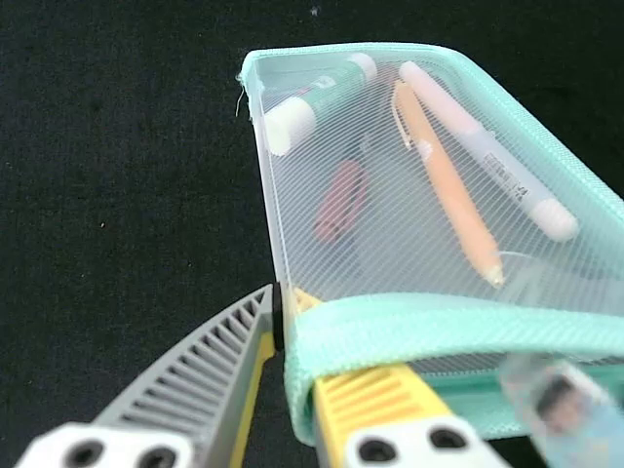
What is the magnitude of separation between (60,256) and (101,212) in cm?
3.4

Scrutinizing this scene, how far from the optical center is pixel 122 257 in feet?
0.84

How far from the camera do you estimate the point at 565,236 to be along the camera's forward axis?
0.601 feet

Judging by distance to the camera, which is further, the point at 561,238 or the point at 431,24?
the point at 431,24

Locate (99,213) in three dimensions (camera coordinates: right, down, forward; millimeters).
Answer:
(-125, -12, 261)

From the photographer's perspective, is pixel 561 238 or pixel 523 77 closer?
pixel 561 238

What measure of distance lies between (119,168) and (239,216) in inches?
3.14

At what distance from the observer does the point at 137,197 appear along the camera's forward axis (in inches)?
10.36

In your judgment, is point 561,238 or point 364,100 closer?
point 561,238

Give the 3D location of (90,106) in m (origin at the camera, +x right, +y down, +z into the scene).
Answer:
(-0.139, -0.080, 0.277)

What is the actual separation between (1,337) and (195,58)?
0.658 ft

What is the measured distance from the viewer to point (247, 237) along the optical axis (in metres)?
0.26

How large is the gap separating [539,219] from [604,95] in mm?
146

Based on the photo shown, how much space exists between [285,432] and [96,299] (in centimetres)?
12.8

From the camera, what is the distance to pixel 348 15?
11.46 inches

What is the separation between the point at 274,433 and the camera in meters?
0.23

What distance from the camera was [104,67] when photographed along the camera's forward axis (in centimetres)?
28.4

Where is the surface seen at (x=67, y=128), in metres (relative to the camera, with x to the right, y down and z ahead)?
(-0.151, -0.066, 0.274)

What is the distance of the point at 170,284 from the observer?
25.1cm

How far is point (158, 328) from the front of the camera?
0.806 feet

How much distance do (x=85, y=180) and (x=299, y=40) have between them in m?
0.16
